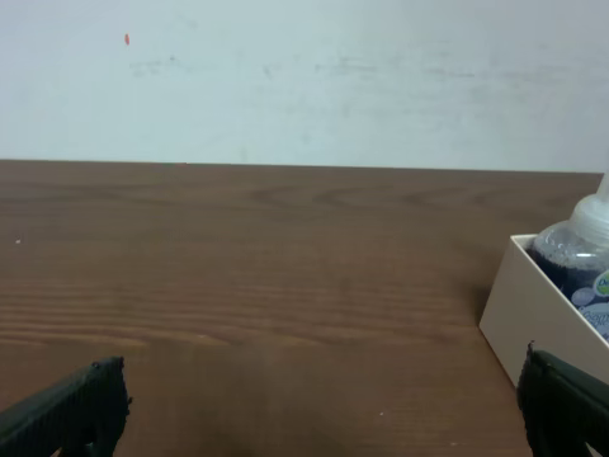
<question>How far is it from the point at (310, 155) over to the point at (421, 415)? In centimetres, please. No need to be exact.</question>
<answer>42</answer>
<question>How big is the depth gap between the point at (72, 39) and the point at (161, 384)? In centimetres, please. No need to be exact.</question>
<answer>24</answer>
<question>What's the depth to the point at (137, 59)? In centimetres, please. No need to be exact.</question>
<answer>54</answer>
